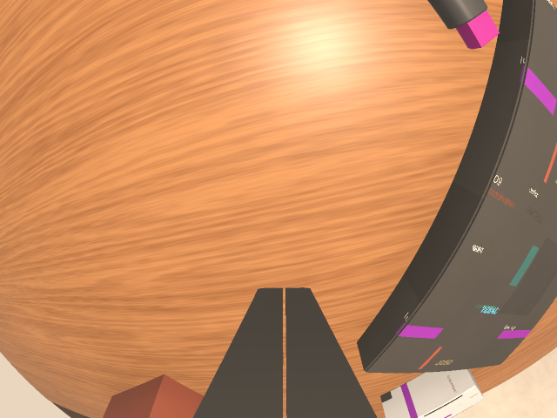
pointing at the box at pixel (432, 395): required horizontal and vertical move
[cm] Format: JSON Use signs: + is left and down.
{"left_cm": -11.2, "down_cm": 12.5}

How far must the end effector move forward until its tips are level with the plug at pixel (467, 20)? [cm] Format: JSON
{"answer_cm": 1.6}

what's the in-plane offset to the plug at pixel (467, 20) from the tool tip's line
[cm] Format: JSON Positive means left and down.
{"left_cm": -6.5, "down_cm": -9.3}

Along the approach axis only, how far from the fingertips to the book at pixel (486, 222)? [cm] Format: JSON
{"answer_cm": 1.1}

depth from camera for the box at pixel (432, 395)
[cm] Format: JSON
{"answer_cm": 13.4}

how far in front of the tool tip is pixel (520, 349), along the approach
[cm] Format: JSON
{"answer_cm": 3.7}

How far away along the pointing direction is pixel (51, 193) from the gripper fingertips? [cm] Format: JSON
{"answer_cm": 3.3}

